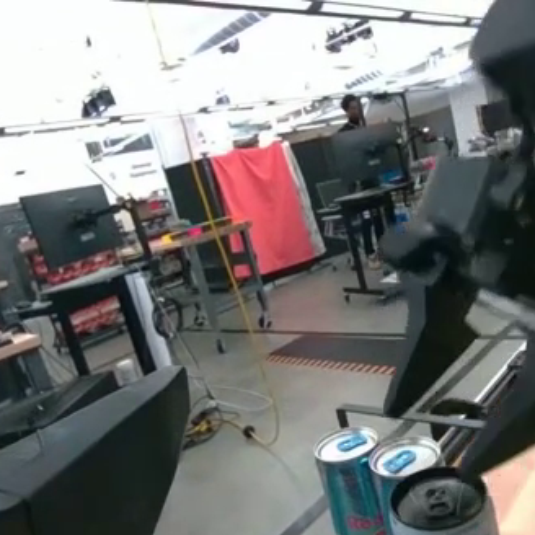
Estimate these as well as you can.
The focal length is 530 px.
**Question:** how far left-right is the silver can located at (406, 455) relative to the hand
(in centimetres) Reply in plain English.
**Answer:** To line the gripper up with the silver can located at (406, 455), it needs to move 4.8 centimetres to the right.

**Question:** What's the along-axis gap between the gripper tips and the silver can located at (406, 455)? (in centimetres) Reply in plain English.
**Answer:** The approach-axis offset between the TCP and the silver can located at (406, 455) is 21.6 centimetres.

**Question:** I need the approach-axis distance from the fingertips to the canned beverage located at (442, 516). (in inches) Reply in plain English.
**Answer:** The axial distance from the jaws to the canned beverage located at (442, 516) is 5.4 inches.

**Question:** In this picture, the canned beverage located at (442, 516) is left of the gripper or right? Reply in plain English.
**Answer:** Measured against the claw, the canned beverage located at (442, 516) lies right.

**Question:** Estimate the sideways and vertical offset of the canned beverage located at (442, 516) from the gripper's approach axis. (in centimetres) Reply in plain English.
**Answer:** The sideways and vertical offset from the gripper's axis to the canned beverage located at (442, 516) is 5.6 centimetres to the right and 15.8 centimetres down.

